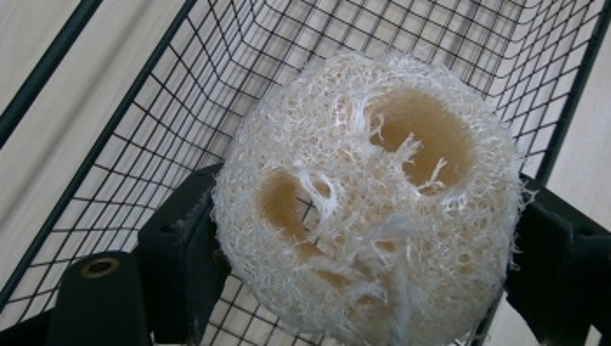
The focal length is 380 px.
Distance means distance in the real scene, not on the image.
Distance from the spot at pixel (91,25) to the spot at pixel (336,287)? Answer in a sentence. distance from the spot at pixel (336,287) to the spot at pixel (91,25) is roughly 22.2 centimetres
Distance from the spot at pixel (334,282) to the loofah at (365,208)? Answer in a sentence. distance from the loofah at (365,208) to the spot at pixel (334,282) is roughly 1.4 centimetres
Distance from the spot at pixel (182,275) to the spot at pixel (212,124)? Answer in a sentence. distance from the spot at pixel (212,124) to the spot at pixel (182,275) is roughly 15.2 centimetres
Distance from the spot at pixel (603,91) to the spot at pixel (185,121)? Answer in a sentence. distance from the spot at pixel (185,121) to the spot at pixel (603,91) is roughly 25.2 centimetres
